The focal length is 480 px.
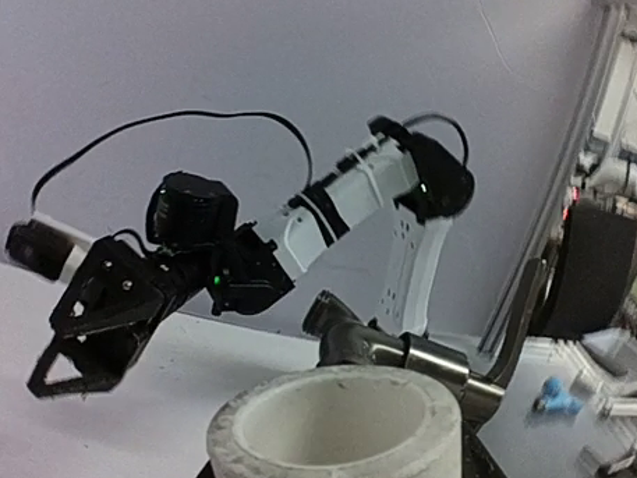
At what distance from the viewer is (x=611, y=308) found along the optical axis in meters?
1.463

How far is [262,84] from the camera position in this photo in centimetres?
71.5

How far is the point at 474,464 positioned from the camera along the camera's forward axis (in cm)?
7.4

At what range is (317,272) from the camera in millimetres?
852

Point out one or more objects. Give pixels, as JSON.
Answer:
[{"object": "tap", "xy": [403, 356]}, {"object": "fitting", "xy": [340, 453]}]

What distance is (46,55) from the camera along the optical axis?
68.0 cm

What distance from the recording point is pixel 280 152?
764 millimetres

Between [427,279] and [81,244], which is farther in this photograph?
[427,279]

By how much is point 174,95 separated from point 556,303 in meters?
1.214

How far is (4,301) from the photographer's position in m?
0.708

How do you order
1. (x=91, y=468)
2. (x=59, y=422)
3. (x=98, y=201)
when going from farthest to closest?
(x=98, y=201) > (x=59, y=422) > (x=91, y=468)

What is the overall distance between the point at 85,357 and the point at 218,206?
0.567ft

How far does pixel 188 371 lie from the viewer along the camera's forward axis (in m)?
0.708

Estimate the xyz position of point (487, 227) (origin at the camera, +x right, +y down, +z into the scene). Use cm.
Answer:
(30.6, -1.8, 82.5)

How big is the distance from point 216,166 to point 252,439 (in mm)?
731

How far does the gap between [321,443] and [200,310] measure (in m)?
0.812

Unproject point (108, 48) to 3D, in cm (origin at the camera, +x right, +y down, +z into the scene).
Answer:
(-35.0, -30.3, 68.2)

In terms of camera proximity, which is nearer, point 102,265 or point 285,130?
point 102,265
